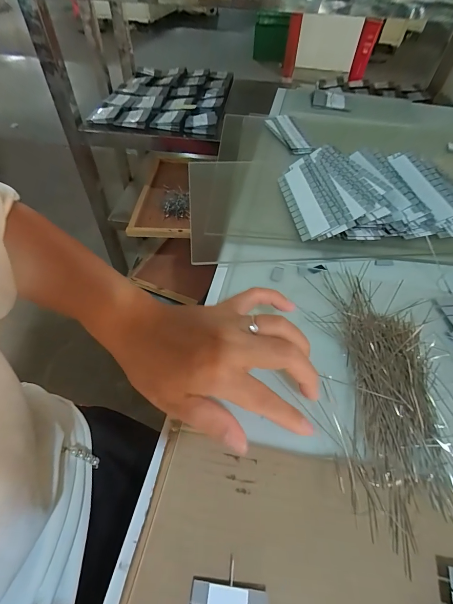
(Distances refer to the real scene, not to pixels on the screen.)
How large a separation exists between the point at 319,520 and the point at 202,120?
0.82 meters

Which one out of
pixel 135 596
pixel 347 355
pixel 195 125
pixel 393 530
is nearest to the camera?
pixel 135 596

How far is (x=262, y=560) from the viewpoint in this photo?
166 mm

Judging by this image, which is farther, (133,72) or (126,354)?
(133,72)

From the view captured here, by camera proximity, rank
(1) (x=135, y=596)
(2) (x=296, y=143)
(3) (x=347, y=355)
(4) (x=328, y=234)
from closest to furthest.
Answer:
1. (1) (x=135, y=596)
2. (3) (x=347, y=355)
3. (4) (x=328, y=234)
4. (2) (x=296, y=143)

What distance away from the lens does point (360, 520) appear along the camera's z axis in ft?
0.59

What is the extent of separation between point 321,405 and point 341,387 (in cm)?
2.3

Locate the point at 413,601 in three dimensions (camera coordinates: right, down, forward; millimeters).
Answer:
(99, 159, 158)

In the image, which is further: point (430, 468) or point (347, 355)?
point (347, 355)

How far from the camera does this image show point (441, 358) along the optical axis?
0.25 m

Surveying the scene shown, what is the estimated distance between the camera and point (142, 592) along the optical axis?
0.16 meters

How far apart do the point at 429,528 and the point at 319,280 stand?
202 mm

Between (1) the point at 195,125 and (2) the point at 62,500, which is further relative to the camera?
(1) the point at 195,125

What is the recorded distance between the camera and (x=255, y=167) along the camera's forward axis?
1.423ft

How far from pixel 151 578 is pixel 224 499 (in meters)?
0.05

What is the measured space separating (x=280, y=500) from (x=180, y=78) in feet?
3.72

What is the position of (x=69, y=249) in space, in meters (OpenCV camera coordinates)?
(-0.138, -0.046, 0.262)

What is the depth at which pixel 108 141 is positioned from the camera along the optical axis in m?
0.77

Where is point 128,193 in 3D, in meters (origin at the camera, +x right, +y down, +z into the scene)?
(-0.343, -0.379, 1.041)

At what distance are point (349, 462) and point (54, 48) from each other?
899mm

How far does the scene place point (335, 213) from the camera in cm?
32.1

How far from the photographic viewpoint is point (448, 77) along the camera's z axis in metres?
0.95

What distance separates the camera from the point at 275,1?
2.253ft
